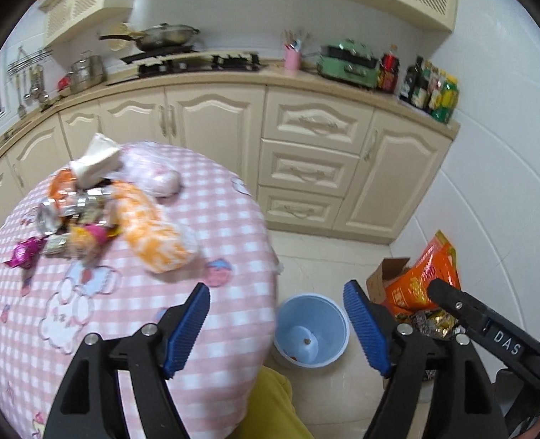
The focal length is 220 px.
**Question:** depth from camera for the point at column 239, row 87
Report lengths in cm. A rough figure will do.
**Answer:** 68

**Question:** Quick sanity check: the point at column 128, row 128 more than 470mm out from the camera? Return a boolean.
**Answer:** True

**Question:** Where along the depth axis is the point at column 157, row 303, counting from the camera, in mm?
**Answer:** 168

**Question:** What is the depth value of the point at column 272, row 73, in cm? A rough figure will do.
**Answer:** 69

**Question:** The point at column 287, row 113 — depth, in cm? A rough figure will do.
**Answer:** 74

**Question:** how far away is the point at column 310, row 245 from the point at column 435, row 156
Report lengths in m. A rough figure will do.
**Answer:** 0.79

